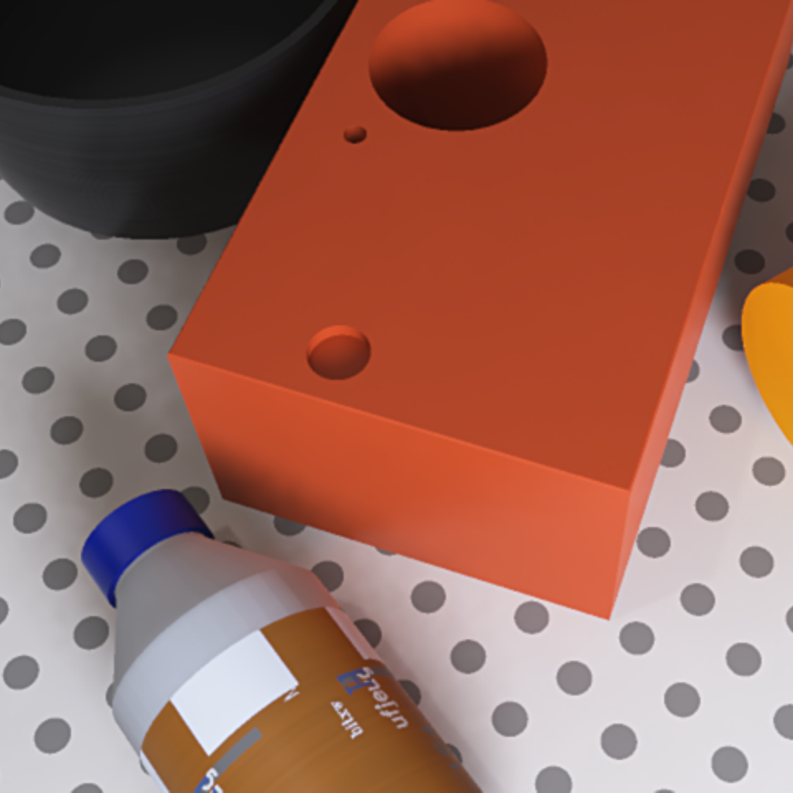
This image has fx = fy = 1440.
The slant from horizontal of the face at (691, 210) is 0°.
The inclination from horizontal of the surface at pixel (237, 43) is 0°.
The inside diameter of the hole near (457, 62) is 4.7 centimeters.
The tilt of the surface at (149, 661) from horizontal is 33°.
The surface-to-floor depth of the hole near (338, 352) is 0.4 centimeters.
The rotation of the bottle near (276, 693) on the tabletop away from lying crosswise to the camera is 54°.
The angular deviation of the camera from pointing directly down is 31°.
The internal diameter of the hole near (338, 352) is 1.5 centimeters.
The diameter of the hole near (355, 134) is 0.6 centimeters.
